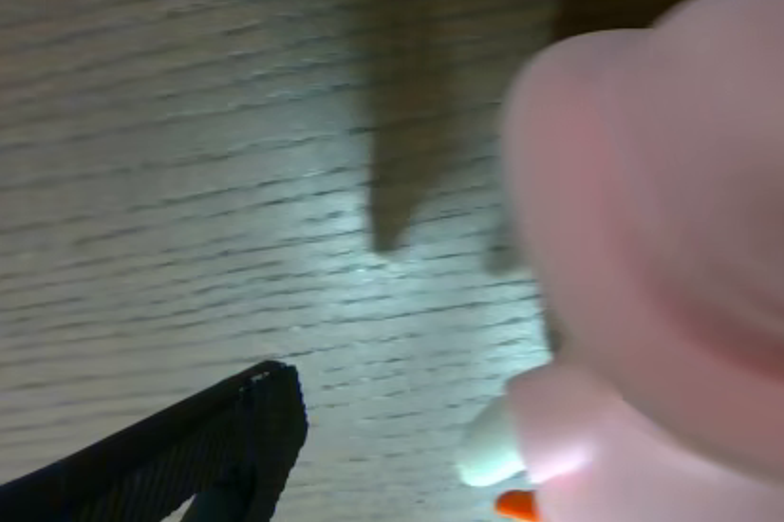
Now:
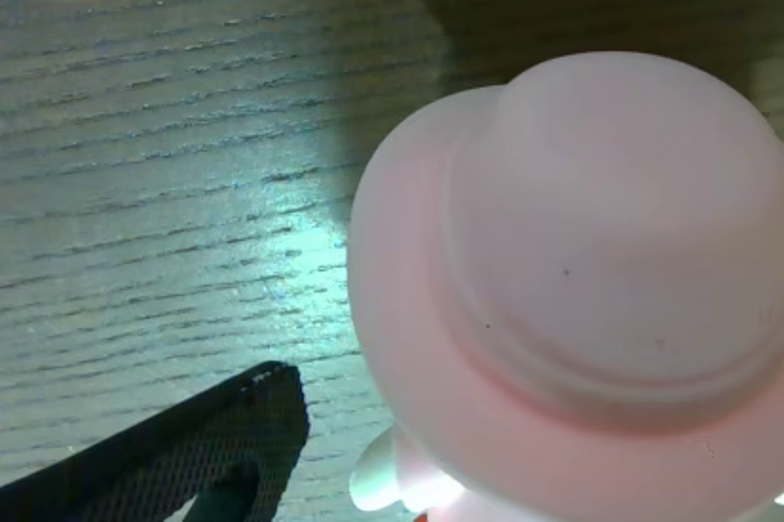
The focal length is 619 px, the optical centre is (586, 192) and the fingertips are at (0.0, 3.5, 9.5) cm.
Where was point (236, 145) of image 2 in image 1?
[325, 94]
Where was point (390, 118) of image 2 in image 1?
[480, 67]
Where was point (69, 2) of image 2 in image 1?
out of view
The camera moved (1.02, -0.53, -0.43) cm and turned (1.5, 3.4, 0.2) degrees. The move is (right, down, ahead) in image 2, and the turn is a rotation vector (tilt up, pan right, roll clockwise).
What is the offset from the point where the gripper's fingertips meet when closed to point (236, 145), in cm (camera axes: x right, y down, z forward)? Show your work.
Same point in image 1: (325, 94)
Lens distortion: small
With the camera's turn undone = (325, 94) rotated by (-1.5, -3.4, -0.2) degrees = (281, 109)
Parallax in x = 281 − 236 = 45 px
Pixels from centre = 281 − 586 = -305 px
Depth = (focal length × move right − pixels from centre × move ahead) ÷ parallax = (619 × 1.02 − (-305) × (-0.43)) ÷ 45 = (631.38 − 131.15) ÷ 45 = 500.23 ÷ 45 = 11.1 cm
Right of the camera = (x − centre x) × depth ÷ focal length = (236 − 586) × 11.1 ÷ 619 = -6.3 cm
Down from the camera = (y − centre y) × depth ÷ focal length = (145 − 192) × 11.1 ÷ 619 = -0.8 cm
From the fingertips = (right, down, depth) − fingertips = (-6.3, -0.8, 11.1) − (0.0, 3.5, 9.5) = (-6.3, -4.3, 1.6) cm
Between the fingers? no
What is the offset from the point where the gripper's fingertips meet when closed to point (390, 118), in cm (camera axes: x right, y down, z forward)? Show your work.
Same point in image 1: (480, 67)
Lens distortion: small
With the camera's turn undone = (480, 67) rotated by (-1.5, -3.4, -0.2) degrees = (442, 83)
Parallax in x = 442 − 390 = 52 px
Pixels from centre = 442 − 586 = -144 px
Depth = (focal length × move right − pixels from centre × move ahead) ÷ parallax = (619 × 1.02 − (-144) × (-0.43)) ÷ 52 = (631.38 − 61.92) ÷ 52 = 569.46 ÷ 52 = 11.0 cm
Right of the camera = (x − centre x) × depth ÷ focal length = (390 − 586) × 11.0 ÷ 619 = -3.5 cm
Down from the camera = (y − centre y) × depth ÷ focal length = (118 − 192) × 11.0 ÷ 619 = -1.3 cm
From the fingertips = (right, down, depth) − fingertips = (-3.5, -1.3, 11.0) − (0.0, 3.5, 9.5) = (-3.5, -4.8, 1.5) cm
Between the fingers? no
